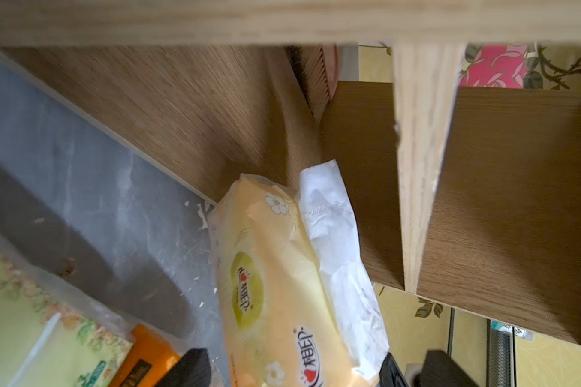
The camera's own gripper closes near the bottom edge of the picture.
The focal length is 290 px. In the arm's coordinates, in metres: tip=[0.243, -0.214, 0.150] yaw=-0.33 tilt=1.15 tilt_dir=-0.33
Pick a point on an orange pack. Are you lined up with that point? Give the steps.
Orange pack: at (150, 359)
Going straight down, the gripper lands at: (54, 253)
Gap right in the image: about 0.000 m
Gap up in the image: about -0.046 m
Image right, in the arm's axes = (cos(yaw), sin(yaw)) = (cos(-0.33), sin(-0.33)) = (0.946, -0.324)
Image up, in the arm's axes = (-sin(yaw), cos(yaw)) = (0.324, 0.946)
Move = gap right * image right + gap up * image up = 0.000 * (0.946, -0.324) + (-0.046) * (0.324, 0.946) = (-0.015, -0.044) m
Goal = tip + move = (0.243, -0.214) + (-0.015, -0.044) = (0.228, -0.258) m
Distance to move = sqrt((-0.015)^2 + (-0.044)^2) = 0.046 m
Lined up (within 0.02 m)? 0.046 >= 0.02, so no
